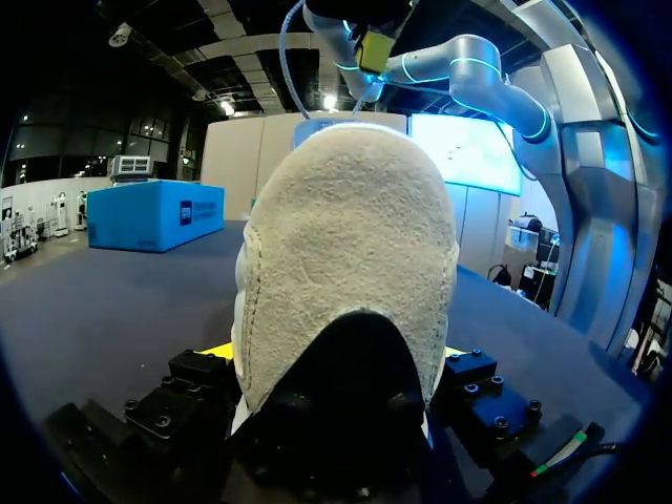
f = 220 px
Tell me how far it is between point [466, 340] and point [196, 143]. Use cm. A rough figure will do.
617
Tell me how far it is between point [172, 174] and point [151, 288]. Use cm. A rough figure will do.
586
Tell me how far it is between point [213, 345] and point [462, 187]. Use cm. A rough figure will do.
262
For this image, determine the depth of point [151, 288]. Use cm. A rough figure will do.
20
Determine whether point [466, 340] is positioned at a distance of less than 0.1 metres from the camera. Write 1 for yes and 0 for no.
0
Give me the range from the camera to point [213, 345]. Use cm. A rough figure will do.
14
